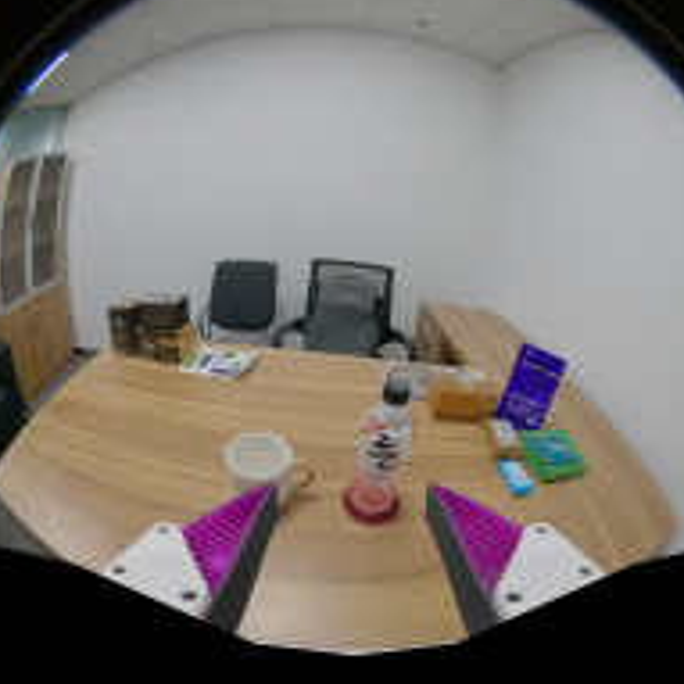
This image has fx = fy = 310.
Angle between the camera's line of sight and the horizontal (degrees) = 23 deg
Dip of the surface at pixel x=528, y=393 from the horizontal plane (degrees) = 82 deg
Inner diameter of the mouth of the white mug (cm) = 8 centimeters
